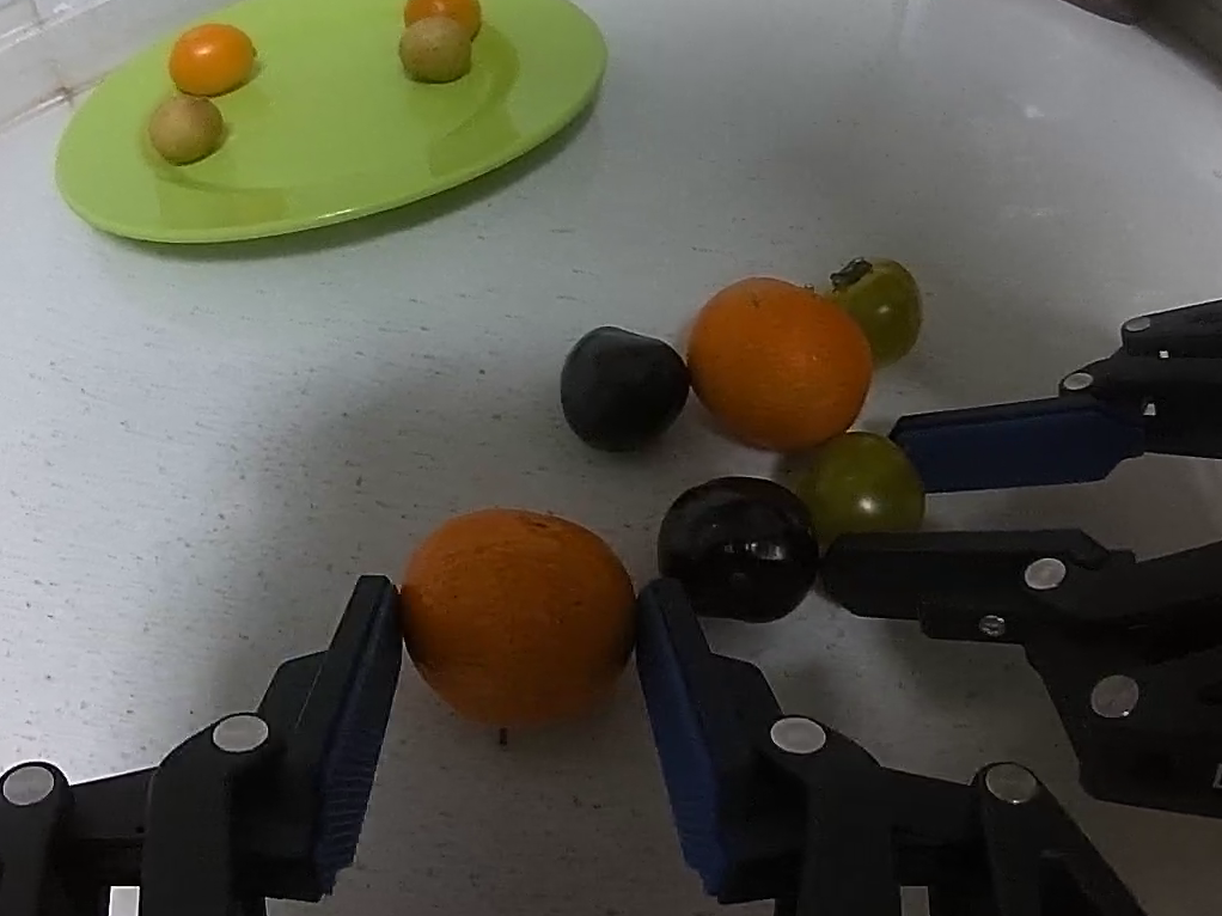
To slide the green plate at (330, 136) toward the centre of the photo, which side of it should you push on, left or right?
left
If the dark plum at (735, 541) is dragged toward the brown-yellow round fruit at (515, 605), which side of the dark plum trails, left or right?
right
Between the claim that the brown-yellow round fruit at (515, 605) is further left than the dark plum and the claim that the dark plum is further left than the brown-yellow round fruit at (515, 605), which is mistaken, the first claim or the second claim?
the second claim
